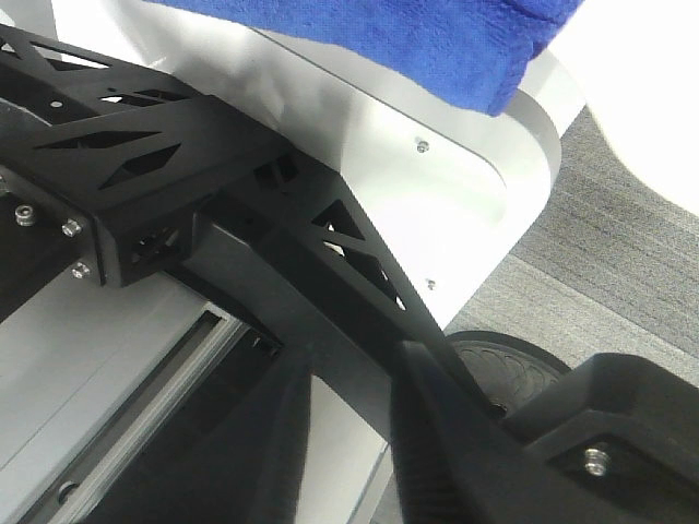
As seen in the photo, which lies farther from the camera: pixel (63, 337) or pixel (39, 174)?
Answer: pixel (63, 337)
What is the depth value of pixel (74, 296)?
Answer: 38.0cm
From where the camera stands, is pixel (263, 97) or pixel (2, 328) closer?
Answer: pixel (2, 328)
